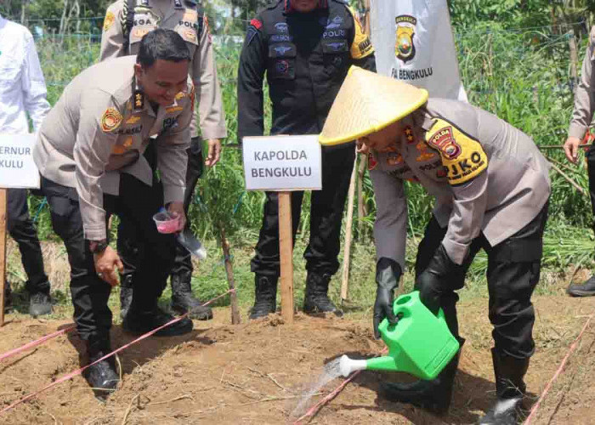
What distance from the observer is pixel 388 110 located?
3230 millimetres

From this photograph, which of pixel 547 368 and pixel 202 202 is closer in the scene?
pixel 547 368

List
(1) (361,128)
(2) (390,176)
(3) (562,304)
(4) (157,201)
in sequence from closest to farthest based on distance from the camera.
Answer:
(1) (361,128) → (2) (390,176) → (4) (157,201) → (3) (562,304)

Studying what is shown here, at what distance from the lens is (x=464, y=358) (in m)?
4.93

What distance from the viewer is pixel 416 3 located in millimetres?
5500

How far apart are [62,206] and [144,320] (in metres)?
1.07

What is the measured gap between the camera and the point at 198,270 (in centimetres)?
703

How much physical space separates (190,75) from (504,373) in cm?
277

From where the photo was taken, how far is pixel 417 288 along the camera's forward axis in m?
3.65

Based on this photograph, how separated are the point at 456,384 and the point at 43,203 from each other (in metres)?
4.52

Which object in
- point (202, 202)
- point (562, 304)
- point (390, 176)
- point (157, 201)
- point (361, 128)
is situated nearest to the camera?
point (361, 128)

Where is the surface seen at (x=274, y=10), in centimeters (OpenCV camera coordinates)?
(-14, -124, 512)

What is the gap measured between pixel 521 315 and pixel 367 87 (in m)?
1.24

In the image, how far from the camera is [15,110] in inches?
220

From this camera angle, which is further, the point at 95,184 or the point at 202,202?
the point at 202,202

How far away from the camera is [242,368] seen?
4363 millimetres

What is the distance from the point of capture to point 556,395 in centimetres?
409

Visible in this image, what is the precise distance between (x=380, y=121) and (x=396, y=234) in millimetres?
833

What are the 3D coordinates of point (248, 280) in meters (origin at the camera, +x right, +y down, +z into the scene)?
(-0.39, 0.55, 6.70)

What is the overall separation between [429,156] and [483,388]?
1730 millimetres

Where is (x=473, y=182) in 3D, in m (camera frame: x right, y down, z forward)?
(0.71, -0.12, 3.36)

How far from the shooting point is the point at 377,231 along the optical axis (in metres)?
3.92

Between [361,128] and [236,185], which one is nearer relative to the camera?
[361,128]
